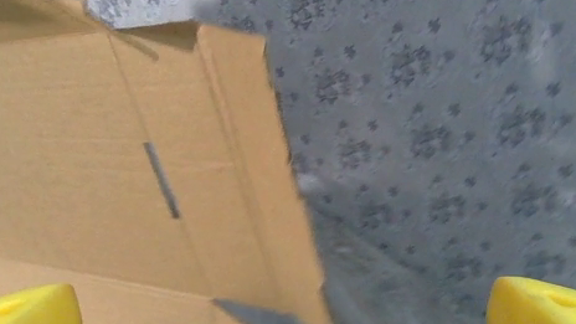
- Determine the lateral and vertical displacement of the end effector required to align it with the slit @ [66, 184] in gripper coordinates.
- left 11.1 cm and down 6.5 cm
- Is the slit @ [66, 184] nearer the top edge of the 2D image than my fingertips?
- yes
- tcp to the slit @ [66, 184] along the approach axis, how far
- roughly 14.4 cm
